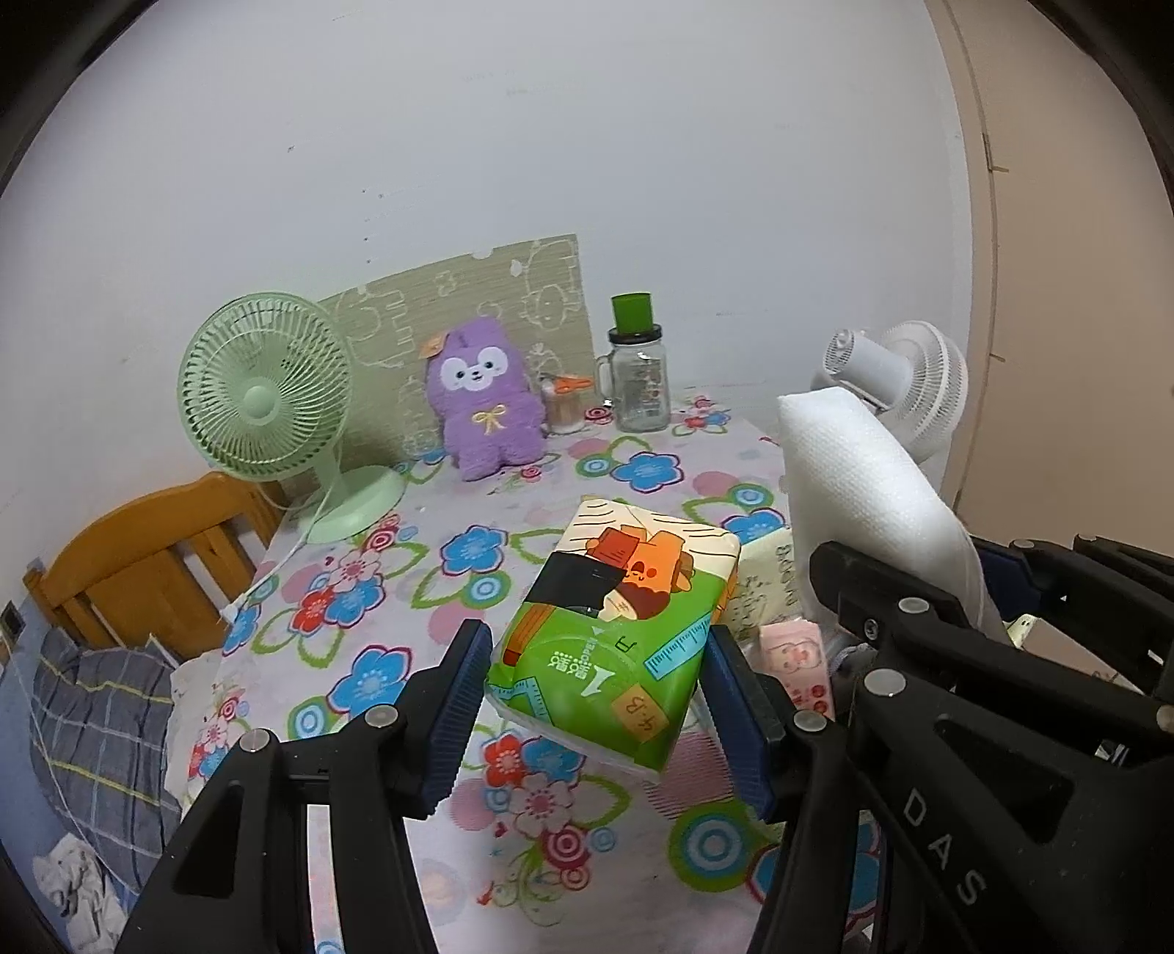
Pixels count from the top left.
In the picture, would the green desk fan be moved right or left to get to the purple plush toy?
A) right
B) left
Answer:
A) right
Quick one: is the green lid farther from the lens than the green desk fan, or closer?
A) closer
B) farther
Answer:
B) farther
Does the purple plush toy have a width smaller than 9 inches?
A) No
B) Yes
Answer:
B) Yes
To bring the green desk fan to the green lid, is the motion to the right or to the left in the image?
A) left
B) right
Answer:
B) right
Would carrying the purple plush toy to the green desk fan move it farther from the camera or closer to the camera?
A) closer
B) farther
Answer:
A) closer
